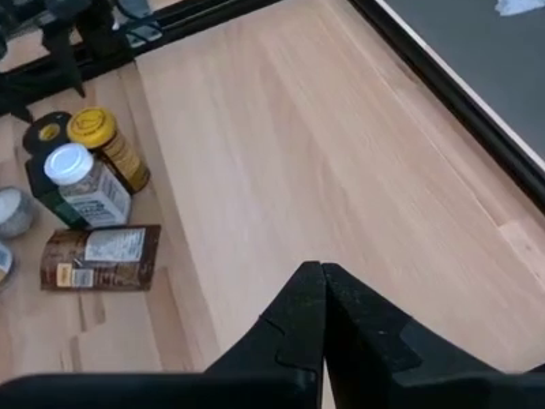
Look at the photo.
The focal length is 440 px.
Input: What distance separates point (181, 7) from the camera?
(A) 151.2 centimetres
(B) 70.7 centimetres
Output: B
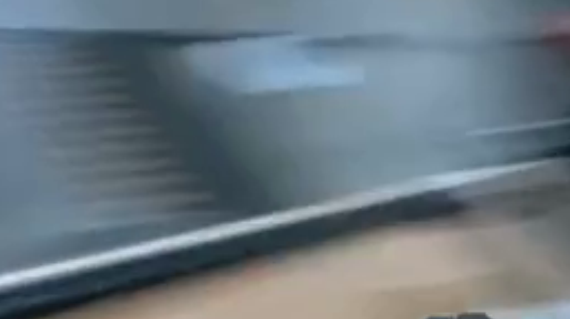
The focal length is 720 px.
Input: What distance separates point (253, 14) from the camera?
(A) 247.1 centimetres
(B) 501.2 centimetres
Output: A
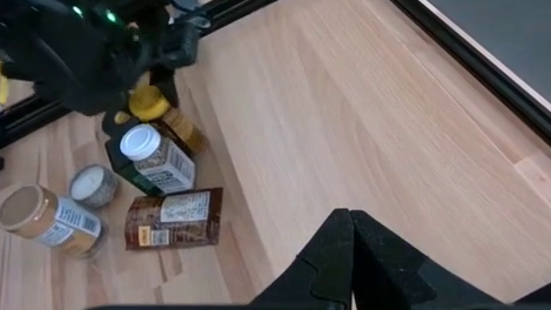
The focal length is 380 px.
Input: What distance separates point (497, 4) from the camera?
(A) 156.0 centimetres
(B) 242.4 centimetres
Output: A
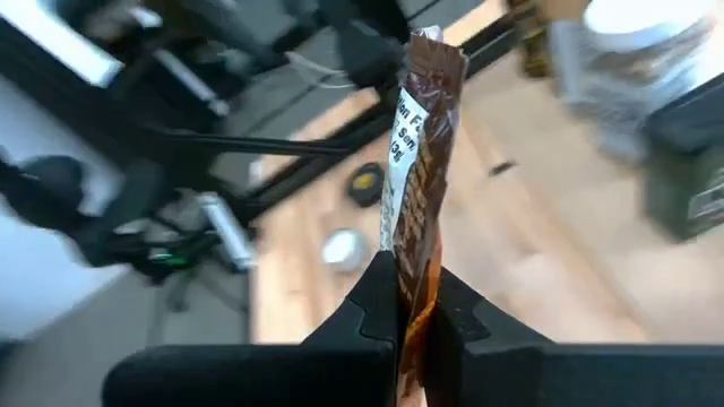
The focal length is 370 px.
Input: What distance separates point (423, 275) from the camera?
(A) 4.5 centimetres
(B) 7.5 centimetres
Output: B
